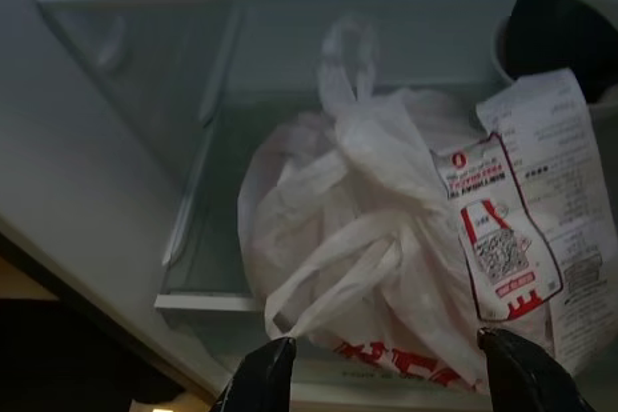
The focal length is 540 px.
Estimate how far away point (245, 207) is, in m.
0.42
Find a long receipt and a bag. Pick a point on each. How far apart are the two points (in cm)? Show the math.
Long receipt: pixel (525, 190), depth ≈ 30.5 cm
Bag: pixel (357, 270), depth ≈ 31.4 cm
Offset across the image ≈ 10.6 cm
Depth offset = 31.4 - 30.5 = 0.9 cm
Straight-line distance = sqrt(offset across the image^2 + depth offset^2) = sqrt(10.6^2 + 0.9^2) = 10.6 cm
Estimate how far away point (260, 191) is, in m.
0.41
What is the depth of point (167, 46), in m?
0.48
